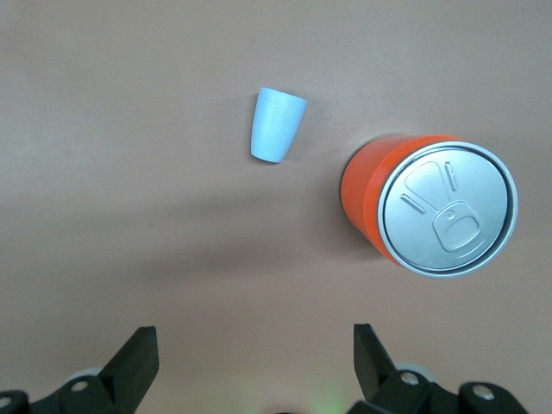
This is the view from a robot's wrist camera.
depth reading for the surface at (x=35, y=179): 0.595m
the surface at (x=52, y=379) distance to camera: 0.678m
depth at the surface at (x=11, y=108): 0.570m
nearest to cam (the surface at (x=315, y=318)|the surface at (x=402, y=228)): the surface at (x=402, y=228)
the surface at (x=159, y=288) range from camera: 0.633m
